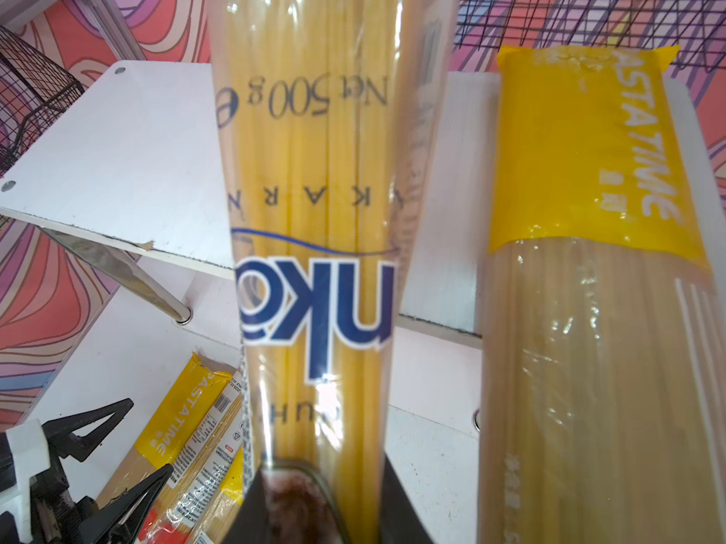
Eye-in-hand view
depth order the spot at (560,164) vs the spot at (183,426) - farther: The spot at (183,426)
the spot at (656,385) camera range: 11.3 cm
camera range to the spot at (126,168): 22.5 cm
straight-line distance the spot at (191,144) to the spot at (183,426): 39.7 cm
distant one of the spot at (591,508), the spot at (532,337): The spot at (532,337)
